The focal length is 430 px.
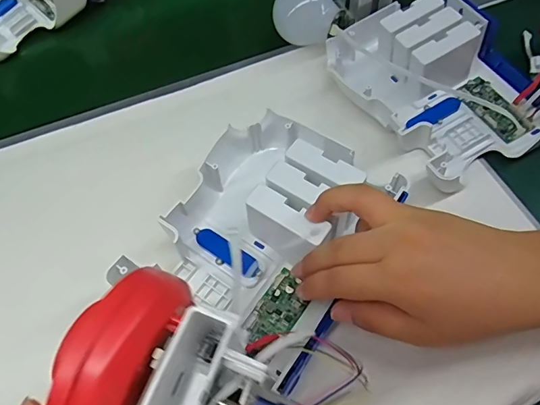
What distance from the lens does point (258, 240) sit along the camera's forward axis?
327 mm

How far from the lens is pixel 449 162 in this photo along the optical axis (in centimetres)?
36.1

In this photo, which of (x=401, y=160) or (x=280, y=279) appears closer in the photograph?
(x=280, y=279)

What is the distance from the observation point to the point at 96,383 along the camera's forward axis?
6.69 inches

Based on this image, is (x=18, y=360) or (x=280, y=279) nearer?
(x=280, y=279)

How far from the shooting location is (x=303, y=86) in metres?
0.420

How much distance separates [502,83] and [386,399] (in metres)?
0.297

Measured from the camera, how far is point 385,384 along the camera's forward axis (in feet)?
0.964

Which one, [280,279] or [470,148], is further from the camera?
[470,148]

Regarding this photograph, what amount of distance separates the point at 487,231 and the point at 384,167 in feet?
0.453

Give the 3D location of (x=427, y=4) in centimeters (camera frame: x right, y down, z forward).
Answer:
(14.5, -18.2, 38.6)

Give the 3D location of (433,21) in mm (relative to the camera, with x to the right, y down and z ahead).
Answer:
(143, -159, 370)

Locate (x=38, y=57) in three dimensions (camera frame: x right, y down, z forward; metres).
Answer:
(-0.266, -0.167, 0.492)

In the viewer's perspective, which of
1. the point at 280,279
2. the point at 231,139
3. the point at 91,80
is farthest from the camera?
the point at 91,80

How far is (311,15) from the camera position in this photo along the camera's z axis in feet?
1.344

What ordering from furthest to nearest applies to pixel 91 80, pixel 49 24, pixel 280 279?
pixel 91 80 > pixel 49 24 > pixel 280 279

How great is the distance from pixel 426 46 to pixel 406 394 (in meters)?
0.274

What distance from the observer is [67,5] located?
18.71 inches

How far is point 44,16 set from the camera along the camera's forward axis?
1.631 ft

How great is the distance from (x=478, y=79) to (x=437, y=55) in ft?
0.229

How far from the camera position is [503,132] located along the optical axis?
37.4 centimetres

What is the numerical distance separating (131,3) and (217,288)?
1.433 feet

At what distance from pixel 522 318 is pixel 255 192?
0.171 meters
